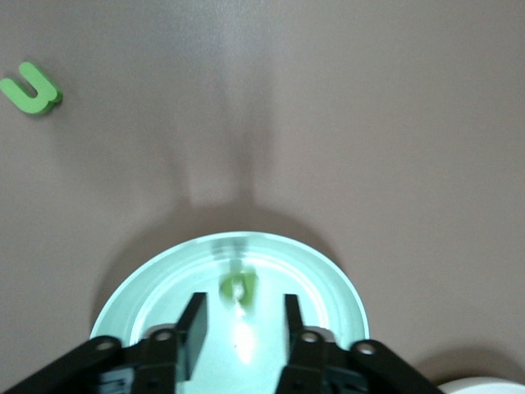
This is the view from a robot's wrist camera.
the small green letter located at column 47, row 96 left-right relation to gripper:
left
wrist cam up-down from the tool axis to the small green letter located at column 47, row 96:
up 12.1 centimetres
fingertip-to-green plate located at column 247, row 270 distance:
6.9 centimetres
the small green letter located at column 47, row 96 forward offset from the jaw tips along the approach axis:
3.0 centimetres
